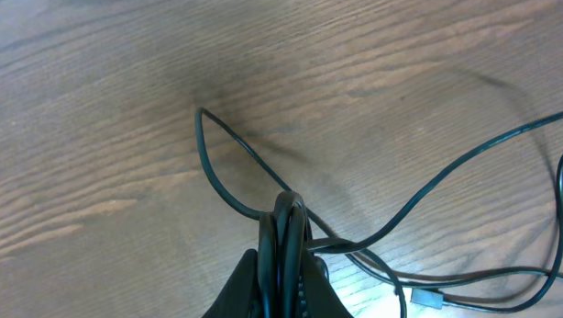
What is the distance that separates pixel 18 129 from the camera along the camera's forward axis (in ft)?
1.034

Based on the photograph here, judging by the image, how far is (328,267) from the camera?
11.12 inches

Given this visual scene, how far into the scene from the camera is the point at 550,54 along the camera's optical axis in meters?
0.304

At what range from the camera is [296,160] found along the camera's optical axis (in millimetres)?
299

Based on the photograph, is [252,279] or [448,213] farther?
[448,213]

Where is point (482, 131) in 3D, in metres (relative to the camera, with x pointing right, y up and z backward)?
(0.200, 0.027, -0.296)

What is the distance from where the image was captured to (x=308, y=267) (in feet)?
0.259

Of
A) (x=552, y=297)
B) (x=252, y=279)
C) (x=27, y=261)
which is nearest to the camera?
(x=252, y=279)

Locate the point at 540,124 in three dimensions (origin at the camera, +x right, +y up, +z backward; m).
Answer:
(0.256, 0.034, -0.294)

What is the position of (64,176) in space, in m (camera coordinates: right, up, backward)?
(-0.226, -0.019, -0.305)

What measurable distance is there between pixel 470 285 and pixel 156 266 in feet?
0.982

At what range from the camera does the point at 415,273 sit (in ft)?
0.914

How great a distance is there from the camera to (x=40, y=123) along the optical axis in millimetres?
315

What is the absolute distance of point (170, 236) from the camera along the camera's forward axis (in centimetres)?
29.2

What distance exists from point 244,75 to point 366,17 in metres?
0.145

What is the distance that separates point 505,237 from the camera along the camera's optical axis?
0.919 ft

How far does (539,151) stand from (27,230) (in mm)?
519

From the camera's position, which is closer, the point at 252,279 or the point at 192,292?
the point at 252,279

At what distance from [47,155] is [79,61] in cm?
10.8

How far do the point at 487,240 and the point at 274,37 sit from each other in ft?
0.958

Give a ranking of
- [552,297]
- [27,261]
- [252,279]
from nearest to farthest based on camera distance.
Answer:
[252,279], [552,297], [27,261]

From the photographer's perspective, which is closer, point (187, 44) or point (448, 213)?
point (448, 213)

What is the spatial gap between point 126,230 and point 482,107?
0.377m
